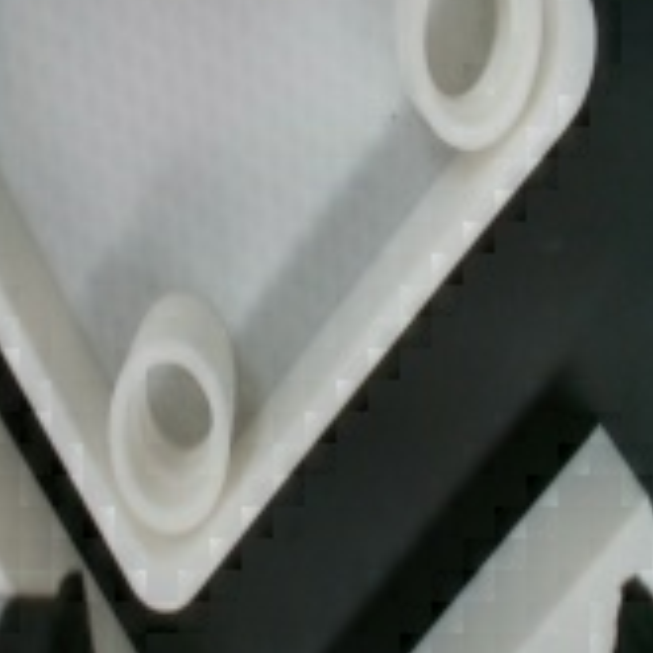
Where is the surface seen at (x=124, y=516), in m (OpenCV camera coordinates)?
(-0.056, 0.030, 0.173)

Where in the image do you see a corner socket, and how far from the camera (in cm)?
[180, 409], 19.7 cm

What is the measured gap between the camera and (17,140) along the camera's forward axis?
179 millimetres

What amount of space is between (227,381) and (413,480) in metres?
0.068

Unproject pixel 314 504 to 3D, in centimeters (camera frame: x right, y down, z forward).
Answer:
(-0.4, 3.3, 20.8)

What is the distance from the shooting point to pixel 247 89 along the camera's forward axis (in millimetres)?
181

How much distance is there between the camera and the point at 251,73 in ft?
0.590

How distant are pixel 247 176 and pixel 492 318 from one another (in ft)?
0.269

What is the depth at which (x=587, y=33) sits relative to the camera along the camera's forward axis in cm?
15.4

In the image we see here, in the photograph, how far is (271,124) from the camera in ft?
0.599

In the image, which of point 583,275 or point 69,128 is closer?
point 69,128

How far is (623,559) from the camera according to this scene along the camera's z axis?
0.189 m

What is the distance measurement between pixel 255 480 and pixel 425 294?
55 mm

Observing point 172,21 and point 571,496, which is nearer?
point 172,21

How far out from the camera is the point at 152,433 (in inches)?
7.38

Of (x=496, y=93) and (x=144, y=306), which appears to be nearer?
(x=496, y=93)

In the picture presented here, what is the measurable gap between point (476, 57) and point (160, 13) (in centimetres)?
9.1

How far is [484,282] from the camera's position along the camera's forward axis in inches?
7.84
